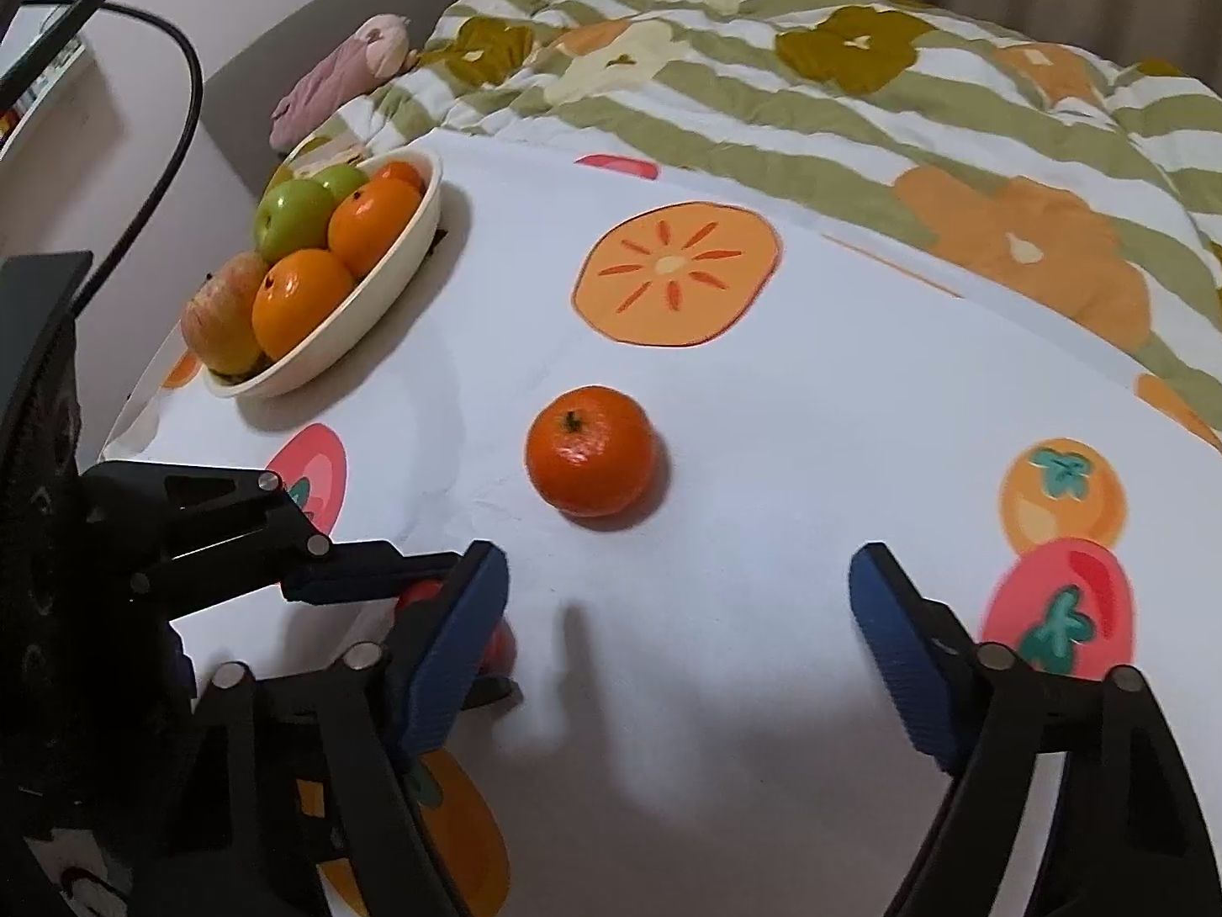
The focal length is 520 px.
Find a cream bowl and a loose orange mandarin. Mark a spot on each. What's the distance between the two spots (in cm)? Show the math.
Cream bowl: at (383, 283), depth: about 20.9 cm
Loose orange mandarin: at (590, 459), depth: about 13.7 cm
Gap in the image plane: about 13.5 cm
Depth gap = 20.9 - 13.7 = 7.2 cm
Distance = sqrt(gap in the image plane^2 + depth gap^2) = sqrt(13.5^2 + 7.2^2) = 15.3 cm
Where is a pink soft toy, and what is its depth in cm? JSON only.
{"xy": [336, 77], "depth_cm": 75.0}
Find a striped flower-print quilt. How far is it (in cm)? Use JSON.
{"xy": [925, 115], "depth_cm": 49.2}
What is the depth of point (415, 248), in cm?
22.4
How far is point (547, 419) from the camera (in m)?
0.14
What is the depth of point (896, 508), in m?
0.14
